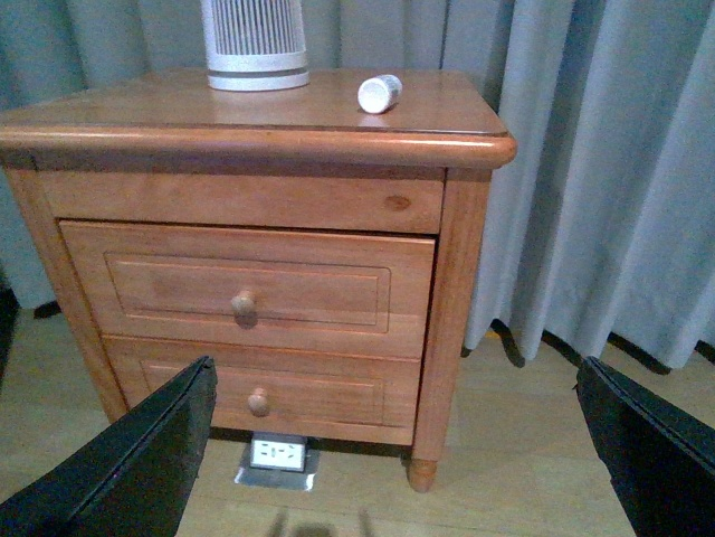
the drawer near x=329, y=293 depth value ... 45 cm
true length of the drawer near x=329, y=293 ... 37 cm
